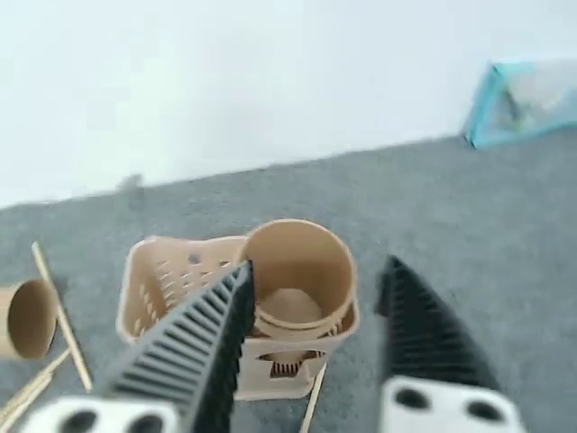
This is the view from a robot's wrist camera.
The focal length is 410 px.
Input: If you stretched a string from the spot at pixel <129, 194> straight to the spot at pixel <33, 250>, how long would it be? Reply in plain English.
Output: ~11.7 cm
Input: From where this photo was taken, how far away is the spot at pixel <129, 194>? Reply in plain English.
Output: Maybe 49.7 cm.
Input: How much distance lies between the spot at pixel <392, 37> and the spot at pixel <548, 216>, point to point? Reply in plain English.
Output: The distance is about 30.2 cm.
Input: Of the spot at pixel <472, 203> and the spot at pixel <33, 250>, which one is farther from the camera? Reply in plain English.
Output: I'd go with the spot at pixel <472, 203>.
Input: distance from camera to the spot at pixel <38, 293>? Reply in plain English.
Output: The depth is 39.8 cm.
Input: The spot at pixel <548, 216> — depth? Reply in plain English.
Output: Somewhere near 52.5 cm.
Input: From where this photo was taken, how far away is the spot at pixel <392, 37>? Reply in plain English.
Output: Looks like 47.5 cm.
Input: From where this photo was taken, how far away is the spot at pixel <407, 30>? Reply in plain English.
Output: Depth: 47.2 cm.
